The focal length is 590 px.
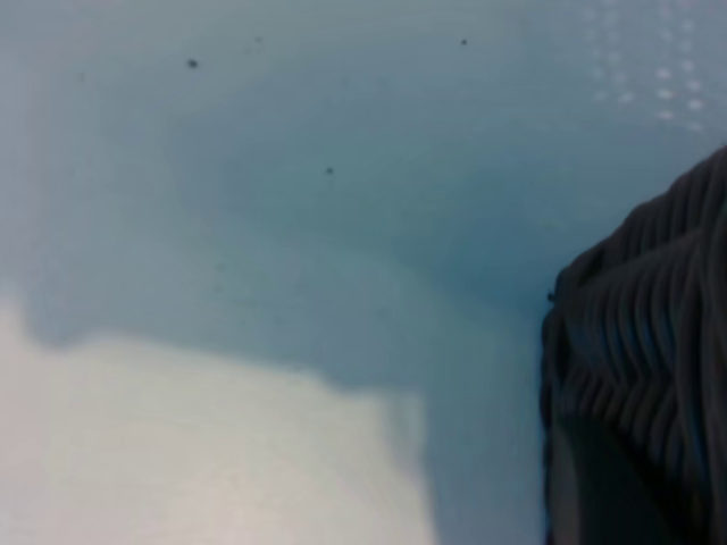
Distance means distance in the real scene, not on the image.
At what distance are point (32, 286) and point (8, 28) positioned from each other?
0.06m

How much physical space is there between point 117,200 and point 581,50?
12.2 centimetres

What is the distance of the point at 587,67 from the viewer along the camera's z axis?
0.510 ft

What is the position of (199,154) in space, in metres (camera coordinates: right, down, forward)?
(-0.041, -0.024, 0.140)

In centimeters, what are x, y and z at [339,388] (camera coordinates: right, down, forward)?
(-0.8, 3.4, 15.1)

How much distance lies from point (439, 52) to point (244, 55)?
1.88 inches

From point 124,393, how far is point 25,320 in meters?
0.03

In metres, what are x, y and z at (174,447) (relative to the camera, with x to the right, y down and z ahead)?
(-0.048, 0.047, 0.145)

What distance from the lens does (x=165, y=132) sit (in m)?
0.14

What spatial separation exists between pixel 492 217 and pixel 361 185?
3.6 centimetres

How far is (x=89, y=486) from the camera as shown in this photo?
143mm

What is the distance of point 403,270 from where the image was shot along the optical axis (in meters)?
0.15

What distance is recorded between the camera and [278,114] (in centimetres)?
14.2

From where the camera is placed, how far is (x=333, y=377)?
0.494 feet

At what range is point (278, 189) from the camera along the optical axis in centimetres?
14.4

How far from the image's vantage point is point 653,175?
16.1 centimetres

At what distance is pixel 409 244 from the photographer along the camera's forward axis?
15.1cm

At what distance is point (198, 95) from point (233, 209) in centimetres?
2.8
